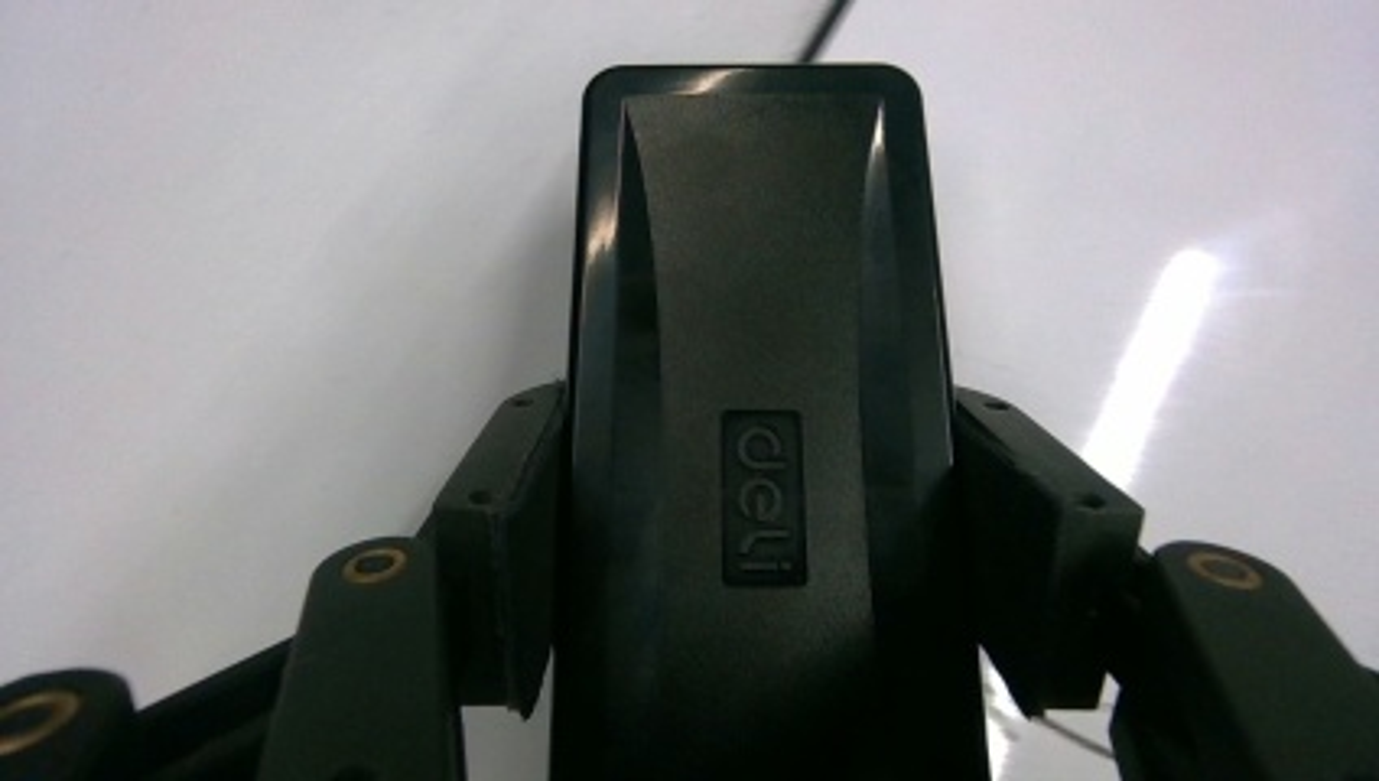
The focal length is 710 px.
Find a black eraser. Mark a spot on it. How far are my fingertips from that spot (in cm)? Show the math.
Where the fingertips would meet: pixel (750, 437), depth: about 11.4 cm
Black eraser: pixel (756, 427), depth: about 7.9 cm
Ahead = object depth - fingertip depth = 7.9 - 11.4 = -3.5 cm
Right of the fingertips: about -0.2 cm
Down from the fingertips: about -0.3 cm
Straight-line distance = sqrt(ahead^2 + right^2 + down^2) = sqrt((-3.5)^2 + (-0.2)^2 + (-0.3)^2) = 3.5 cm
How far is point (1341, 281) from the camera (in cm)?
12.6
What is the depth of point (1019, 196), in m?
0.13
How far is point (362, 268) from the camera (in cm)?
13.7
